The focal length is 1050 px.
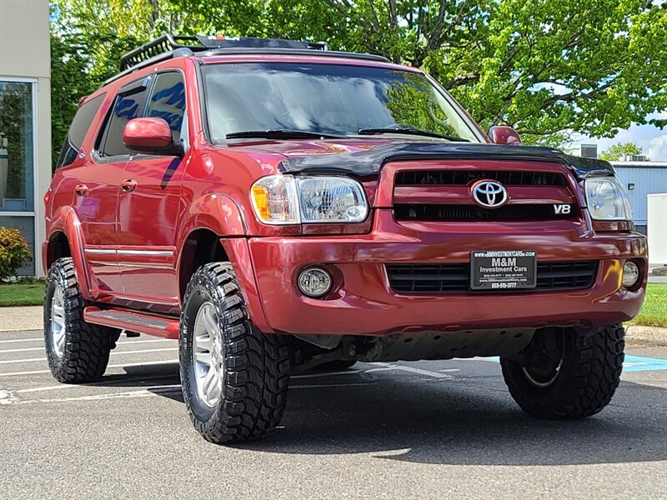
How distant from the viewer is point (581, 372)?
18.6 feet

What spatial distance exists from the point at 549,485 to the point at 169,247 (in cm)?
259

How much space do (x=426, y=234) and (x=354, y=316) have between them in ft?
1.61

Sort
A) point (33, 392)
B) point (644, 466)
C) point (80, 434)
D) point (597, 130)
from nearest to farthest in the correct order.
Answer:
point (644, 466) < point (80, 434) < point (33, 392) < point (597, 130)

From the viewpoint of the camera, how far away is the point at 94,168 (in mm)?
7285

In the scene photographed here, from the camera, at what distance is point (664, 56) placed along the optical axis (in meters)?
22.7

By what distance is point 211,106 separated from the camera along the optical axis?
5992 millimetres

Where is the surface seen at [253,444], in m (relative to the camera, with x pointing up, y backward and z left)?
(-0.95, -5.16, 0.39)

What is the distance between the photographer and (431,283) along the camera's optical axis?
4.82 meters

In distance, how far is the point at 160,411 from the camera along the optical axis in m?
6.30

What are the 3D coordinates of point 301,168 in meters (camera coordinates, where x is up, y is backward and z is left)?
(0.37, -4.78, 0.15)

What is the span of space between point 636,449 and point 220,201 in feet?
7.66

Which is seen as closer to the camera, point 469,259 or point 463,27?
point 469,259

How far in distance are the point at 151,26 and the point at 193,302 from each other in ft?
131

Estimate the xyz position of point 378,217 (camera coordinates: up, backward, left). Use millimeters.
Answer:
(148, -4750, -201)

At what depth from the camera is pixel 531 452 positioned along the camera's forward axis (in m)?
5.00

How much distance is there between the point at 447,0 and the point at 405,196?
2056 cm

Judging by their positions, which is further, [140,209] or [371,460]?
[140,209]

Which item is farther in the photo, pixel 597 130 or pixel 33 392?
pixel 597 130

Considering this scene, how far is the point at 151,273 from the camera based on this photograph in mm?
6281

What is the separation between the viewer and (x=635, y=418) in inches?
235

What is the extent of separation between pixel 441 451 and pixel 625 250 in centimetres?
135

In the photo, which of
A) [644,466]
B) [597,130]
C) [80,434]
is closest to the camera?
[644,466]
